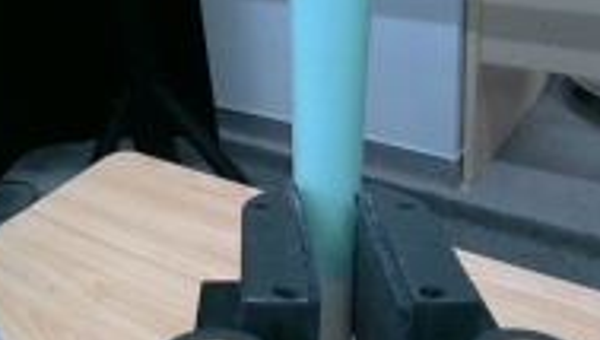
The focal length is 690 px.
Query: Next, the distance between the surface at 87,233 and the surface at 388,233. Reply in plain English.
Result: The Euclidean distance from the surface at 87,233 to the surface at 388,233 measures 0.61 meters.
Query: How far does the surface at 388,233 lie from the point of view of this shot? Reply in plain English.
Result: The estimated depth of the surface at 388,233 from the camera is 0.09 meters.
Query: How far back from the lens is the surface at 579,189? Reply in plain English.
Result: The depth at the surface at 579,189 is 1.66 meters.
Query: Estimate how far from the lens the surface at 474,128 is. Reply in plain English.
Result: The surface at 474,128 is at a depth of 1.65 meters.
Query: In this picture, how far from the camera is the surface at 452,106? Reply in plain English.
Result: The z-distance from the camera to the surface at 452,106 is 1.62 meters.
